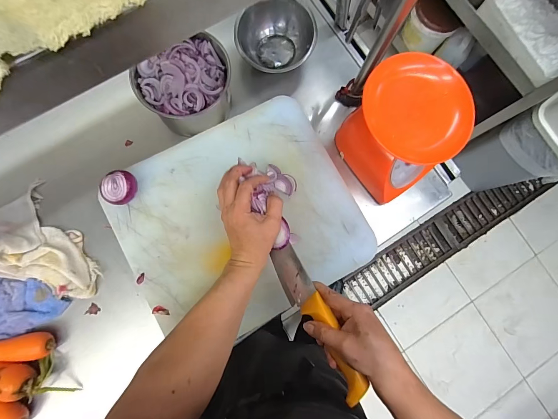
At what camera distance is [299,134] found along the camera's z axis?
21.51 inches

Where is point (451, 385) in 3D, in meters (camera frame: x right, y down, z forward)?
(0.782, 0.800, 1.363)

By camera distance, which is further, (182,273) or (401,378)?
(182,273)

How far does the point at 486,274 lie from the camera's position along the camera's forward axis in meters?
1.43

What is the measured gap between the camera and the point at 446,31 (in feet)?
3.70

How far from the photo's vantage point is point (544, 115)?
961 mm

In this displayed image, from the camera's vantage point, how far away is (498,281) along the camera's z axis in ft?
4.70

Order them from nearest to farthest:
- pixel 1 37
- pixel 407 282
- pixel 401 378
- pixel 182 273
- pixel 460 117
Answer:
pixel 1 37 < pixel 401 378 < pixel 460 117 < pixel 182 273 < pixel 407 282

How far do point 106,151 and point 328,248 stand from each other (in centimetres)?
45.0

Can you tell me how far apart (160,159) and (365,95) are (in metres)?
0.35

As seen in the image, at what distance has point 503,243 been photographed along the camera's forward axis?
4.744ft

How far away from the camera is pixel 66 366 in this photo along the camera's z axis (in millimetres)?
497

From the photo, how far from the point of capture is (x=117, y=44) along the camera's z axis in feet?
0.54

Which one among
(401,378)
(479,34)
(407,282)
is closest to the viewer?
(401,378)

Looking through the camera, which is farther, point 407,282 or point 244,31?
point 407,282

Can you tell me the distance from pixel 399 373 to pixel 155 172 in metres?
0.47

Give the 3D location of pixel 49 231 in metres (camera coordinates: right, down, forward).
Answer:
(-0.395, 0.038, 0.516)

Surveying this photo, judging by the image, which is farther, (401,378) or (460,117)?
(460,117)

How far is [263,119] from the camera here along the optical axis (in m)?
0.55

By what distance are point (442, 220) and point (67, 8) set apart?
5.285 ft

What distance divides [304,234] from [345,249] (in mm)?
79

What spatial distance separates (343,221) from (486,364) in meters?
1.40

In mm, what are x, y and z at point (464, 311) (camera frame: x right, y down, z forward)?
(878, 482, 1418)
